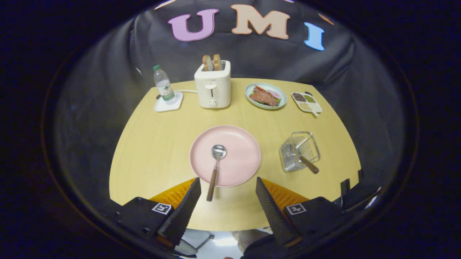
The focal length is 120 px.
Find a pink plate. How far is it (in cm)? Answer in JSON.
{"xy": [239, 164], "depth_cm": 34.1}
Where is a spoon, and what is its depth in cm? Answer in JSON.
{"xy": [218, 149], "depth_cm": 35.8}
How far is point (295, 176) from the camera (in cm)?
31.9
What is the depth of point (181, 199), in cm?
8.5
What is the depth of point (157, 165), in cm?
32.6
